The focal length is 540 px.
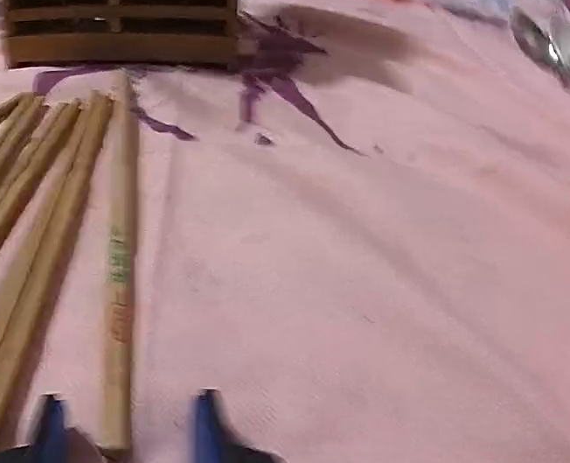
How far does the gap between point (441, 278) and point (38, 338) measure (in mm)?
129

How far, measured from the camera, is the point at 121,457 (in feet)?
0.361

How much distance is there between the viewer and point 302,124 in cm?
25.5

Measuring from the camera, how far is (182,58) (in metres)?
0.301

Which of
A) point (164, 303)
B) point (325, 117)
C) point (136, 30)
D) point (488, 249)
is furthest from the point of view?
point (136, 30)

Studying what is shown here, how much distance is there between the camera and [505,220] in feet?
0.700

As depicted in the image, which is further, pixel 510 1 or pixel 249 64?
pixel 510 1

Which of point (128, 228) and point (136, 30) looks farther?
point (136, 30)

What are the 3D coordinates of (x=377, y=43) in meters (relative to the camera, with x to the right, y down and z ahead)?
(0.074, -0.136, 0.378)

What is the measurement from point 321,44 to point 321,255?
0.750 ft

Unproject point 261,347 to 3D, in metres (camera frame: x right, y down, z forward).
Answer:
(-0.006, 0.031, 0.144)

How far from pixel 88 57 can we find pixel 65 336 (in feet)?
0.694

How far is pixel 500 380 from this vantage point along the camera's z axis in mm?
147

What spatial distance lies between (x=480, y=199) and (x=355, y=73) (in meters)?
0.133

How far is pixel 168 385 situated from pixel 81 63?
234 mm

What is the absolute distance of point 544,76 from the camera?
1.344 feet

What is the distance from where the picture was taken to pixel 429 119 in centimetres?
27.9

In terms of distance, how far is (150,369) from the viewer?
0.132 meters

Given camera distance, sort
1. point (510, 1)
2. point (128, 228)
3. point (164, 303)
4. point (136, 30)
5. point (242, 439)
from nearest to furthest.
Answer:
1. point (242, 439)
2. point (164, 303)
3. point (128, 228)
4. point (136, 30)
5. point (510, 1)

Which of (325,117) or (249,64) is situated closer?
(325,117)

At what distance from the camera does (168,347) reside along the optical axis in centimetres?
13.9

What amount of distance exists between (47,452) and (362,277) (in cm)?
11.3

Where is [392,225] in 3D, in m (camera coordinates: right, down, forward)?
(0.041, -0.003, 0.198)
